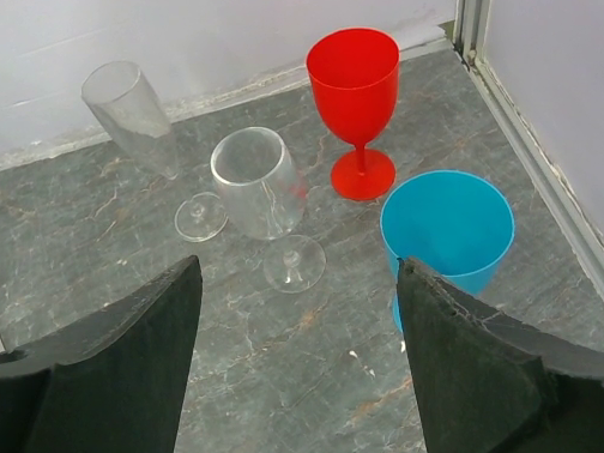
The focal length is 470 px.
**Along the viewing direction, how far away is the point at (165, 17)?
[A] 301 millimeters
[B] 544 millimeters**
B

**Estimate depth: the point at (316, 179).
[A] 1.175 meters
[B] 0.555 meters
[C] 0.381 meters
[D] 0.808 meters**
B

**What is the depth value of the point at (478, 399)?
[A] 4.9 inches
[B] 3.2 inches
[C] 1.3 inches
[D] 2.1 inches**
B

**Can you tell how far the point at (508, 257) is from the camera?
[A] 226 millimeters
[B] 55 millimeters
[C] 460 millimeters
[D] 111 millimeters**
C

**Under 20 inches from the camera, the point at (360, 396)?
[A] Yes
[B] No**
A

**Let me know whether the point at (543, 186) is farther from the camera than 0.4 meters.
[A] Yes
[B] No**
A

